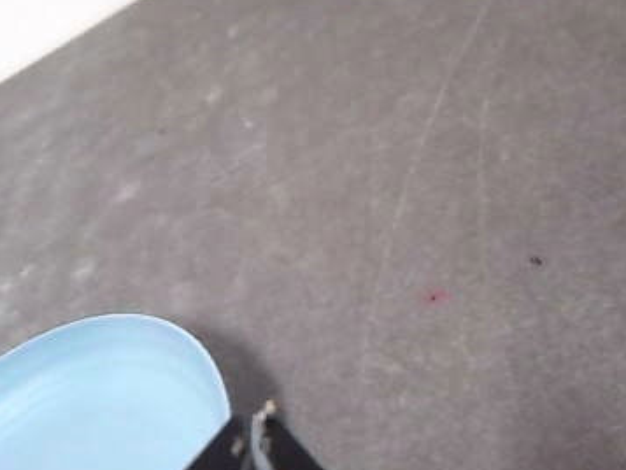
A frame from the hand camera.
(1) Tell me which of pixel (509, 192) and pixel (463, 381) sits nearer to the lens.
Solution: Pixel (463, 381)
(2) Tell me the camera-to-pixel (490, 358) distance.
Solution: 0.262 metres
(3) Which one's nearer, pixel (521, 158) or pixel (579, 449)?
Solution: Pixel (579, 449)
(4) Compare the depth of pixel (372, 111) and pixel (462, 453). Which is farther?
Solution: Pixel (372, 111)
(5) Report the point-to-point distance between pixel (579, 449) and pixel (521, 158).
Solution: 0.135 metres
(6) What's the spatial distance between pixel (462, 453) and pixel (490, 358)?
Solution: 0.036 metres
